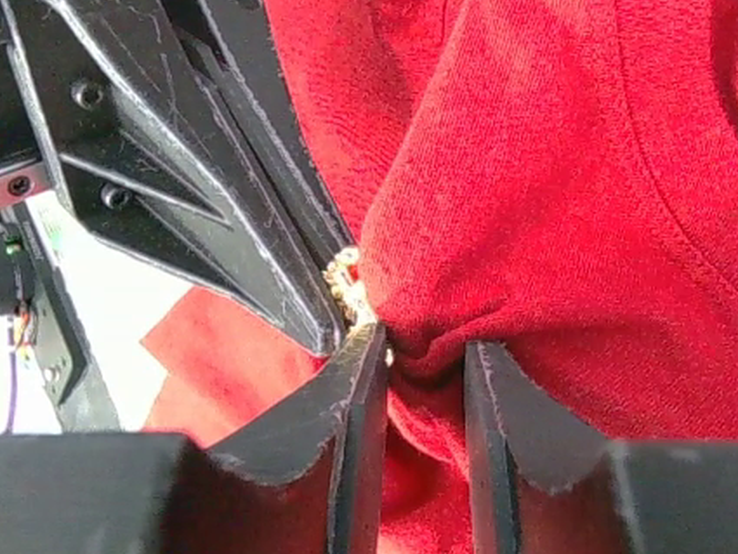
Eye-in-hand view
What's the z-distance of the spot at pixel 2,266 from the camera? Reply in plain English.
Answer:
Somewhere near 49 cm.
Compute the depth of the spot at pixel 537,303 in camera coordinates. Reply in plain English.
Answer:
Roughly 13 cm.
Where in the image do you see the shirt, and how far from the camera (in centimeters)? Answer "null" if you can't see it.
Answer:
455,320, 14 cm
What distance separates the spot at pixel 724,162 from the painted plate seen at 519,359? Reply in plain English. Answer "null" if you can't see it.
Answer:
null
